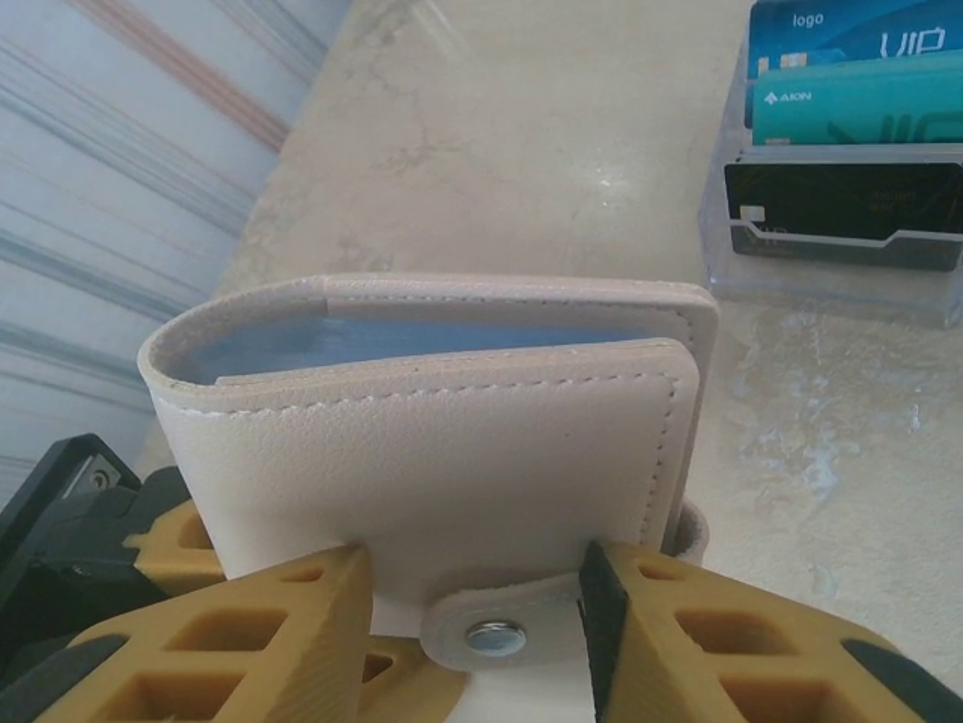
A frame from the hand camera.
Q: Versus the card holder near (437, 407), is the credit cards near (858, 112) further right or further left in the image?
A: right
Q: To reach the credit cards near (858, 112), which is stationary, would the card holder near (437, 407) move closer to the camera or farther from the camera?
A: farther
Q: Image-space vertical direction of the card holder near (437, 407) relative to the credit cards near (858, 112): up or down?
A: down
